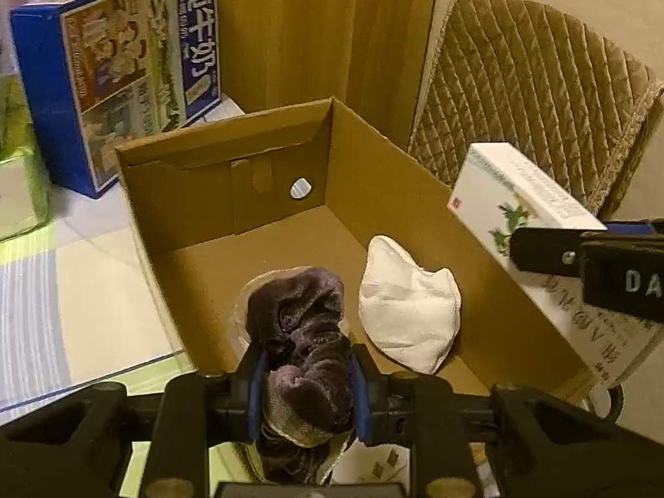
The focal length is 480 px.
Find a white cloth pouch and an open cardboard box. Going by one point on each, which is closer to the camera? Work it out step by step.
White cloth pouch: at (408, 312), depth ≈ 35.5 cm
Open cardboard box: at (389, 164), depth ≈ 39.9 cm
Comparison: 35.5 < 39.9
Closer to the camera: white cloth pouch
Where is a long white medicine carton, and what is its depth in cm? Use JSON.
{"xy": [517, 209], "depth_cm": 20.0}
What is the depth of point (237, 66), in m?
0.74
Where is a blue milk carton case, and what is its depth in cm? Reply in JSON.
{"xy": [126, 68], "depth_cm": 49.1}
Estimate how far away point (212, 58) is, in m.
0.65
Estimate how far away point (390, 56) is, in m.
0.91
